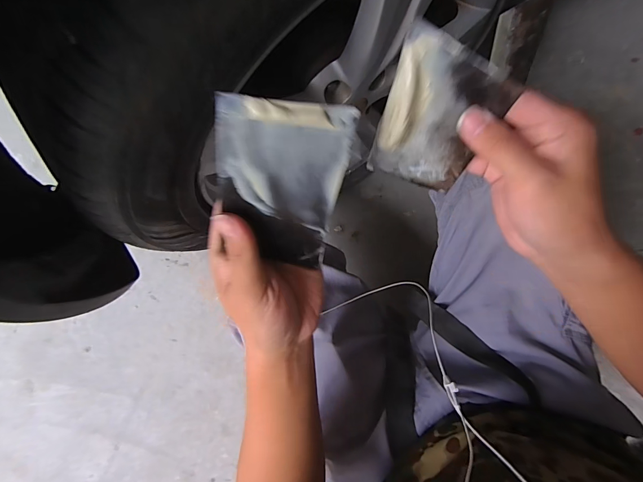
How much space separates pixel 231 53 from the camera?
0.221 m

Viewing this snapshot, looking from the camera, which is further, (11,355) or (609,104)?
(11,355)

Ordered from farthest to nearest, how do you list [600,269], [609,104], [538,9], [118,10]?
[609,104], [538,9], [600,269], [118,10]

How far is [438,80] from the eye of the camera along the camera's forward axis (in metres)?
0.205

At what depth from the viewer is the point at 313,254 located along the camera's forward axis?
258 millimetres

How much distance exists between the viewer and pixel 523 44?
1.633ft

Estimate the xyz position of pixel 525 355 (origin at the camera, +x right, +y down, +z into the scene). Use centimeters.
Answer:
(25.0, 13.9, 40.9)

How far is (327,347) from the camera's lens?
0.439 meters

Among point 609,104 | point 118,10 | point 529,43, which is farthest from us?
point 609,104

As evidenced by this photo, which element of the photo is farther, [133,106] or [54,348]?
[54,348]

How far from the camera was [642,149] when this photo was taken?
2.375ft

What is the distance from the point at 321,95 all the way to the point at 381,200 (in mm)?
398

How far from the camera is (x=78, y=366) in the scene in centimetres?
84.0

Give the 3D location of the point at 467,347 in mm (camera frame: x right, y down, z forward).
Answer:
(183, 132, 419)

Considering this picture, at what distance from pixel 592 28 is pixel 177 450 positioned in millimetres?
1363

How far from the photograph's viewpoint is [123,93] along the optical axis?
0.215 m

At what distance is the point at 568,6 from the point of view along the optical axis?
2.433ft

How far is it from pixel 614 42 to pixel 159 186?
1.008 m

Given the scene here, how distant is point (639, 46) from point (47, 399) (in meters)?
1.601

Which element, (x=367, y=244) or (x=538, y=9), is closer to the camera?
(x=538, y=9)

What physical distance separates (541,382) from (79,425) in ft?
3.210

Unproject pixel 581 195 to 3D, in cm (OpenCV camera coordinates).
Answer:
(15.6, -2.8, 19.7)

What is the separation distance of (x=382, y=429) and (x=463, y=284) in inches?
8.44
